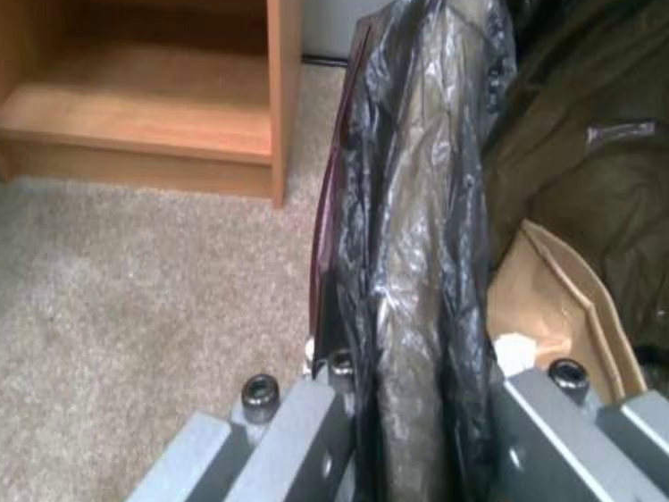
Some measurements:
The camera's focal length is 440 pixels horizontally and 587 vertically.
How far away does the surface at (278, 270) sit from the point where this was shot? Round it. 56 centimetres.
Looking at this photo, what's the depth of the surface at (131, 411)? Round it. 45 centimetres.
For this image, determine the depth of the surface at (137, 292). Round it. 53 centimetres.
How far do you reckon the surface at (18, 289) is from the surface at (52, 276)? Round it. 3 centimetres.
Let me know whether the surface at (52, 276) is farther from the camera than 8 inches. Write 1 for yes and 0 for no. 1
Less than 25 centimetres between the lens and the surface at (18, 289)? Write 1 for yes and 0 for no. 0
